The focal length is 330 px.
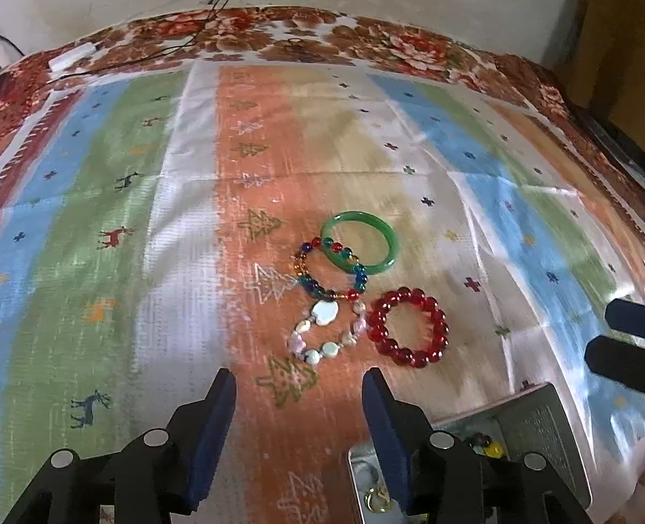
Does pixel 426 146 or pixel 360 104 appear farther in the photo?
pixel 360 104

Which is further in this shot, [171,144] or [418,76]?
[418,76]

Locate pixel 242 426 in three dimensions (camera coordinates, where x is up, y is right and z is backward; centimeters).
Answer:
(-10.1, -4.9, -18.1)

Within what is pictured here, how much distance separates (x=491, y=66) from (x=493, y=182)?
76.7cm

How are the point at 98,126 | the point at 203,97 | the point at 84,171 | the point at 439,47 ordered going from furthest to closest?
the point at 439,47, the point at 203,97, the point at 98,126, the point at 84,171

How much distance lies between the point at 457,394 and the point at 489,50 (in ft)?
4.080

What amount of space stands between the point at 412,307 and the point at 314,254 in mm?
95

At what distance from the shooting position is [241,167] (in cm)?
35.4

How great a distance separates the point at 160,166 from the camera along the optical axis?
1.108 feet

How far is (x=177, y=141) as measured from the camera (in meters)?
0.376

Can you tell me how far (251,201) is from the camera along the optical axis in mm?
318

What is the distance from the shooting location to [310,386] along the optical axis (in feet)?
0.688

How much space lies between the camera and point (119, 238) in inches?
10.30

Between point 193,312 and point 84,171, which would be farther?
point 84,171

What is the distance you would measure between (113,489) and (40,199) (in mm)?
390

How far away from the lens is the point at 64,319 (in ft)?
0.657

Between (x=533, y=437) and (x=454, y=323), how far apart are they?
0.395 ft

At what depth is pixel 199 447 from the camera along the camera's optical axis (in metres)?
0.069

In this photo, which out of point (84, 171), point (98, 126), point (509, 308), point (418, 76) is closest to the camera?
point (509, 308)

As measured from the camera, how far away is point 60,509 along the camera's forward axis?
1.44 inches

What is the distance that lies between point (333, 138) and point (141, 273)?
0.981 feet

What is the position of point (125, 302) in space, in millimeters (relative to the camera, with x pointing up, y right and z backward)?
(-29, -152, -221)

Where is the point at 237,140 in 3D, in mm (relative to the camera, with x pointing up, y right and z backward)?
(159, -106, -394)
